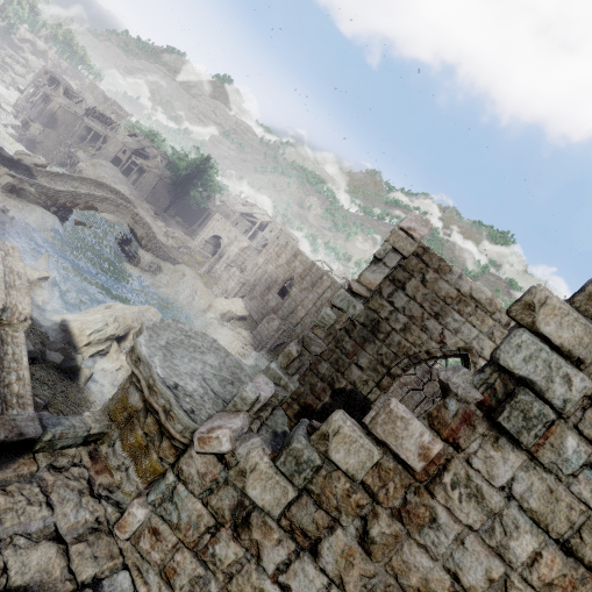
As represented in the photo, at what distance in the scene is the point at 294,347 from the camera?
6.21 metres

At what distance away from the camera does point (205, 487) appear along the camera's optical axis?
3.82 m

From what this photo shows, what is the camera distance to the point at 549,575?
3282 mm

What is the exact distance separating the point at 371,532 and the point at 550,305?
102 inches

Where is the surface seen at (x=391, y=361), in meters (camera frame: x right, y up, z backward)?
(2.26, -1.52, -8.91)

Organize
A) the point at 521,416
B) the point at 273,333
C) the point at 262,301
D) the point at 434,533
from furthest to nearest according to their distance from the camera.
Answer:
the point at 262,301, the point at 273,333, the point at 434,533, the point at 521,416

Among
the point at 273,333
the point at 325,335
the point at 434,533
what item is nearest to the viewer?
the point at 434,533

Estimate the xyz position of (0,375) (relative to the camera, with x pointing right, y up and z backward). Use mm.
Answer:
(-6331, -1666, -8162)

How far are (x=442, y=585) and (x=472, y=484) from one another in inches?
36.6

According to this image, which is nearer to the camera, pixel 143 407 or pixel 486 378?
pixel 486 378

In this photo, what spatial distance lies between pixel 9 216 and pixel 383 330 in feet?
93.1

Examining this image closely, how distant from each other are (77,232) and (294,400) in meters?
35.6

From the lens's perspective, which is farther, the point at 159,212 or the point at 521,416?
the point at 159,212

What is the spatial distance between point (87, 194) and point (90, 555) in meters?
36.8

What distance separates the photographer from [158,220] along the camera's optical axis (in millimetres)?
55911

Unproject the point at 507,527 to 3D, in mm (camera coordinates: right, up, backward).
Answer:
(1838, -1996, -3338)

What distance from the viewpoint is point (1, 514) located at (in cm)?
344

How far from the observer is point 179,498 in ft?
12.7

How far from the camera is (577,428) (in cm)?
324

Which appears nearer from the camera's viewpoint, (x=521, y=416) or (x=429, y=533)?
(x=521, y=416)

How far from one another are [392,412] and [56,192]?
37.6m

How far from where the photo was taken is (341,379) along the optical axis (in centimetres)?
912

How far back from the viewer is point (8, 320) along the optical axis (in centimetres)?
986
